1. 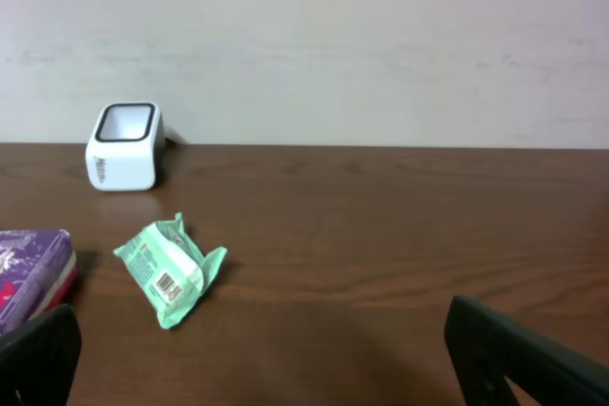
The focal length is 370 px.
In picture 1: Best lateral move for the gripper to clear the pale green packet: right.
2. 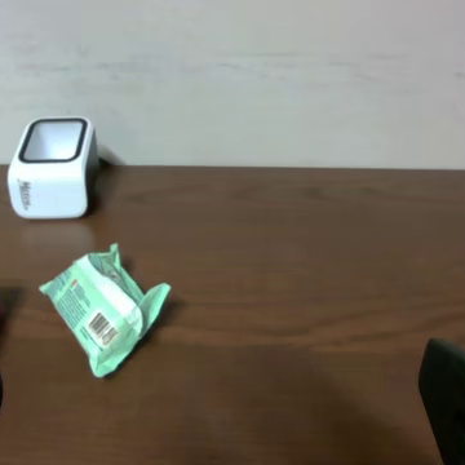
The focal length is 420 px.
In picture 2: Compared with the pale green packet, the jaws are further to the right in the image.
